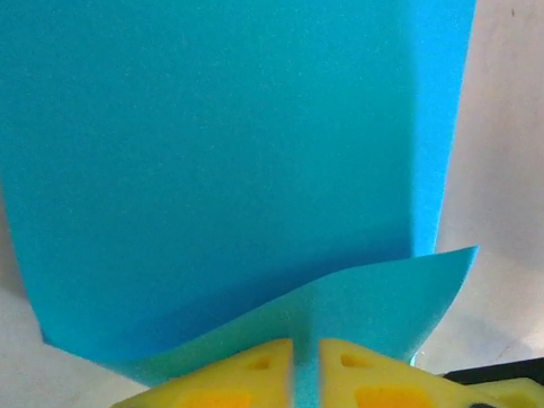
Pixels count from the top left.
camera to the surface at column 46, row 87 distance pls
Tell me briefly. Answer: I'd estimate 0.062 meters.
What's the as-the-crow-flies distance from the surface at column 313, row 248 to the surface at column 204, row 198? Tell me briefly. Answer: Around 0.030 meters.
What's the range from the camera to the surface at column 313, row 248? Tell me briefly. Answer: Depth: 0.097 meters.
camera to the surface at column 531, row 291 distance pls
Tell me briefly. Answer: That's 0.173 meters.
